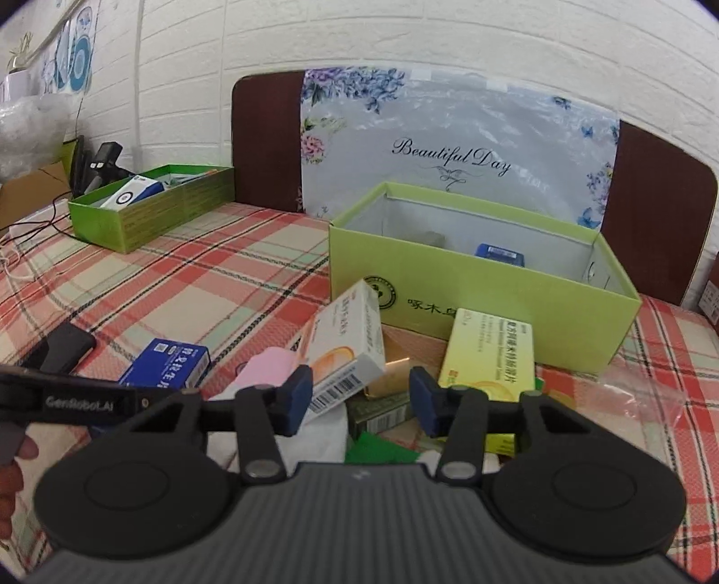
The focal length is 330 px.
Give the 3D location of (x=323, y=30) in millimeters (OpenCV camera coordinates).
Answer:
(-60, -435, 430)

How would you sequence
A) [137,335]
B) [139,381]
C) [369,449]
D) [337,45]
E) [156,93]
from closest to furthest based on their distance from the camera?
[369,449] < [139,381] < [137,335] < [337,45] < [156,93]

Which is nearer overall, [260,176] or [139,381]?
[139,381]

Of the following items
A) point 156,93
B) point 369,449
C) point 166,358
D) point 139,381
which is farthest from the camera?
point 156,93

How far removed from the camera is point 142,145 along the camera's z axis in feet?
2.300

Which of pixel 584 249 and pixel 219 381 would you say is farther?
pixel 584 249

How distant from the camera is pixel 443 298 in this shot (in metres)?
0.277

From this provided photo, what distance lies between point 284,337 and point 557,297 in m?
0.238

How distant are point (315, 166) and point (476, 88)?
0.948ft

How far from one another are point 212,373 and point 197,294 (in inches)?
5.10

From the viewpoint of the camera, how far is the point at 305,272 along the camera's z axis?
39.1cm

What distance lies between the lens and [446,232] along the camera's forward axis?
1.329ft

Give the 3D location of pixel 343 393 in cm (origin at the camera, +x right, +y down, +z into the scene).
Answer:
(-0.9, 5.7, 18.0)

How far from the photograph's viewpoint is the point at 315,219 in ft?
1.812

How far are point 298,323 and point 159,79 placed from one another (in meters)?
0.751

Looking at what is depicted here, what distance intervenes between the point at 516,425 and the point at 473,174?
43.4 cm

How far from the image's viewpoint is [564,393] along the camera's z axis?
0.241 metres

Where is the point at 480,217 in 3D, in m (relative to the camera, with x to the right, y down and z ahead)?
(0.147, -0.089, 0.381)

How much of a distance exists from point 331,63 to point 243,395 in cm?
55.0

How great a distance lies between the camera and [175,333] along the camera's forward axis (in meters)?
0.287

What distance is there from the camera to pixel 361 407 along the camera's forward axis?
0.206m

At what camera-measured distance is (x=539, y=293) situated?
239mm

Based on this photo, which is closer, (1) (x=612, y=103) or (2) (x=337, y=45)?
(1) (x=612, y=103)
